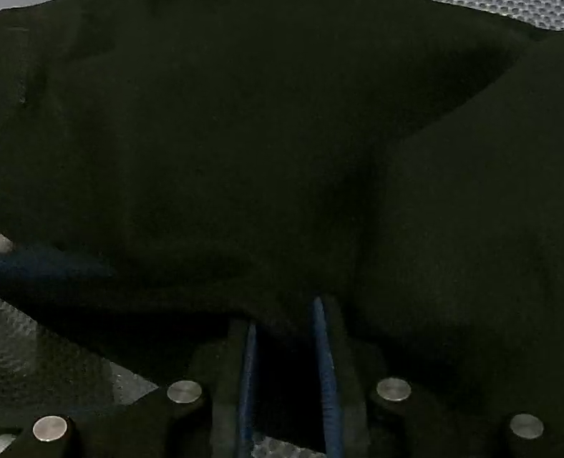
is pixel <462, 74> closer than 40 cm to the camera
Yes.

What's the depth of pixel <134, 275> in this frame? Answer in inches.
6.6 in.

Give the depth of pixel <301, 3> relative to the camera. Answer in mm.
204 mm.

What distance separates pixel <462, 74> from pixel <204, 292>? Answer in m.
0.135 m.

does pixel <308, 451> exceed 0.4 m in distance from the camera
No.

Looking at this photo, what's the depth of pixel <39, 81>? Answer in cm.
23.2 cm.

